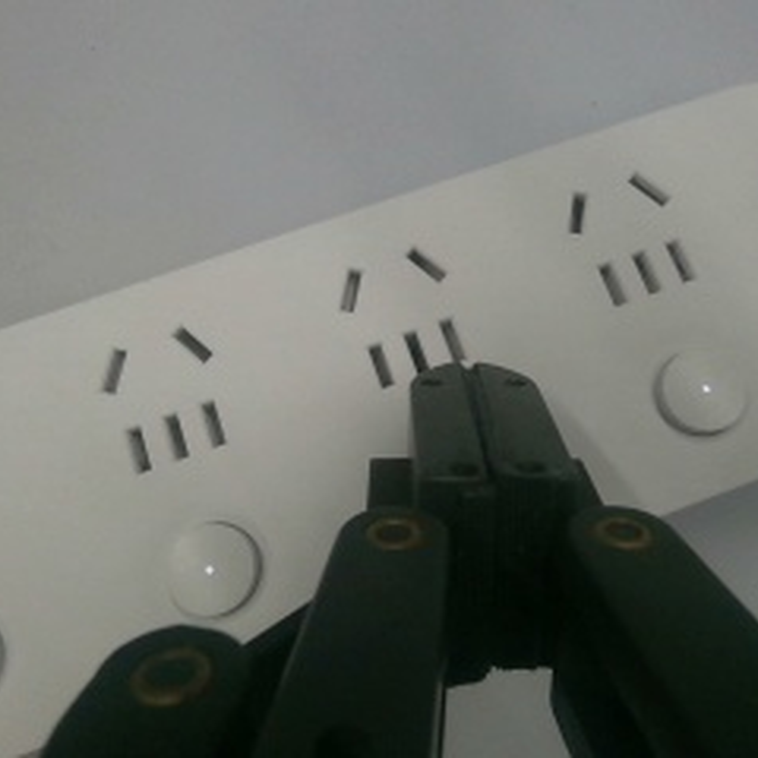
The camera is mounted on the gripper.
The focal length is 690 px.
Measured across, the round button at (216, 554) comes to 0.014 m.
